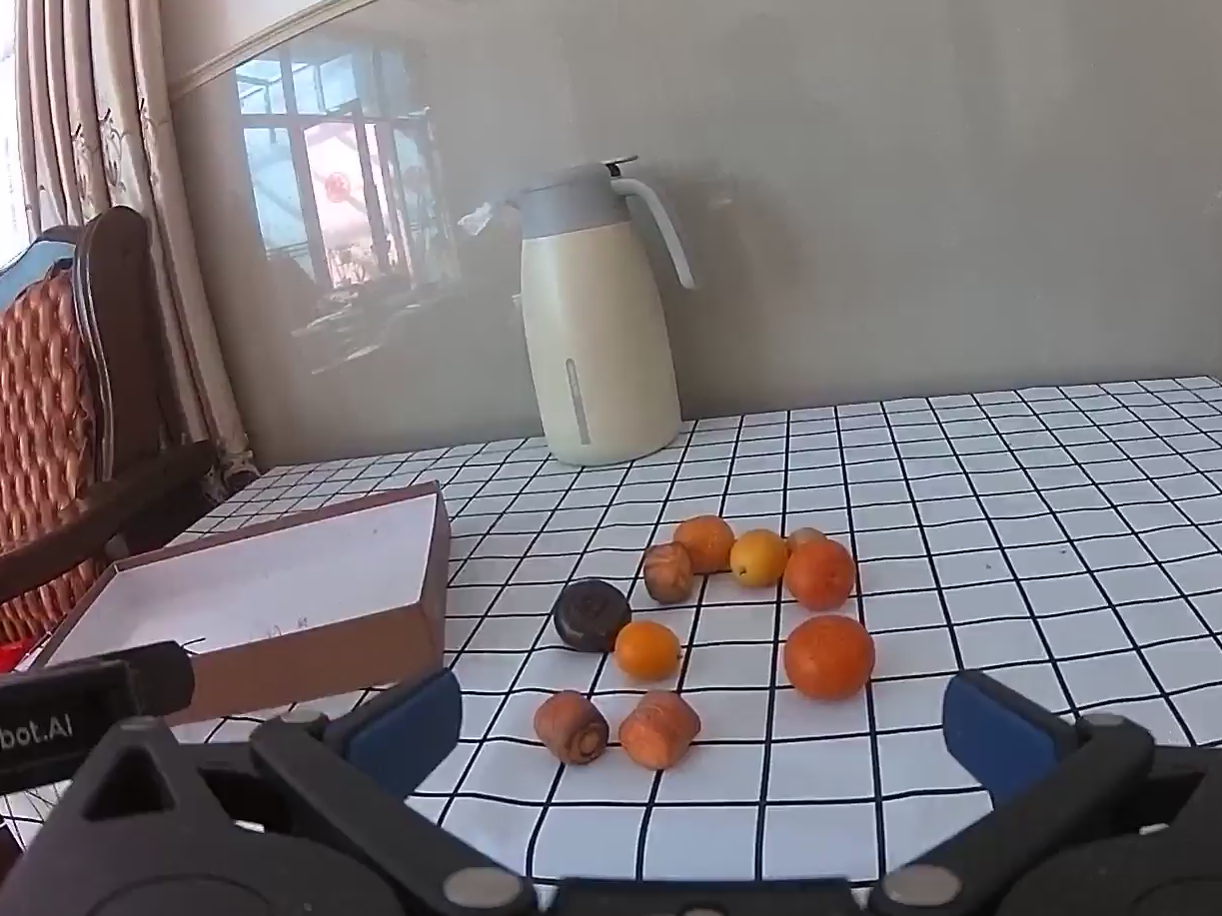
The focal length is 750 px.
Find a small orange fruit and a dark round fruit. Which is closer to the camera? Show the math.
Small orange fruit: pixel (831, 647), depth ≈ 32.5 cm
Dark round fruit: pixel (593, 611), depth ≈ 39.7 cm
Depths: 32.5 < 39.7
Closer: small orange fruit
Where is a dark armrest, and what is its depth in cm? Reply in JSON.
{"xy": [87, 525], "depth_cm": 59.6}
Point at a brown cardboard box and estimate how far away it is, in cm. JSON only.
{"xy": [315, 602], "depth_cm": 49.3}
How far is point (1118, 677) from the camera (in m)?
0.299
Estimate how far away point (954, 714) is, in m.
0.121
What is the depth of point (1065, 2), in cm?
55.1
